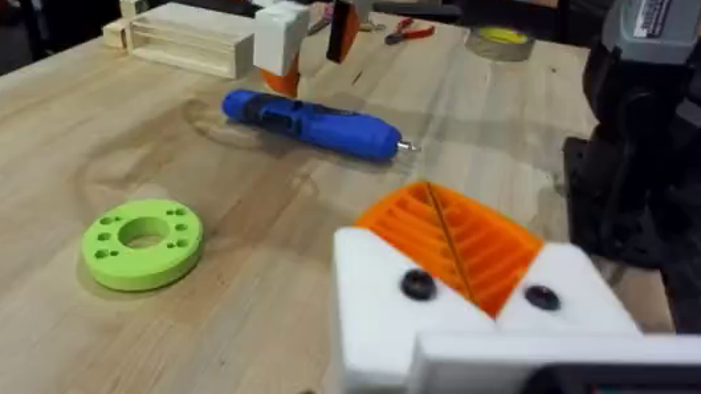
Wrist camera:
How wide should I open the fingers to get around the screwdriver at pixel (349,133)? I'd put it at 4.3 cm.
